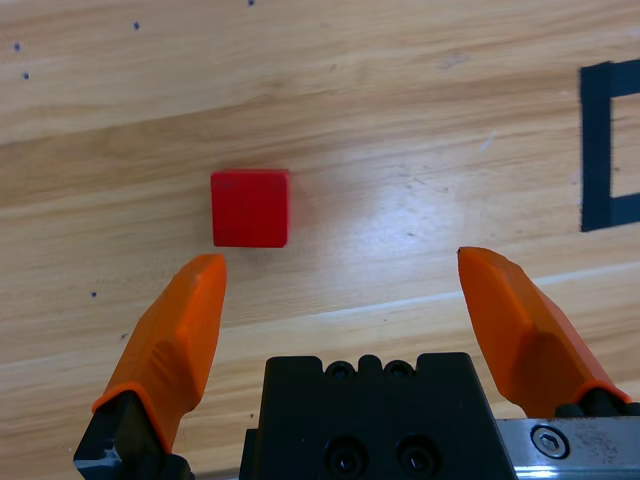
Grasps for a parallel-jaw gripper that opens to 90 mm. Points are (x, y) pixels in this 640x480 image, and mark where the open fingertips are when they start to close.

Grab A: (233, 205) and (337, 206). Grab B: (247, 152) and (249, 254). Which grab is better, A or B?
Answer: B

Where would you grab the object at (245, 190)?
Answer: [[204, 204], [309, 204]]

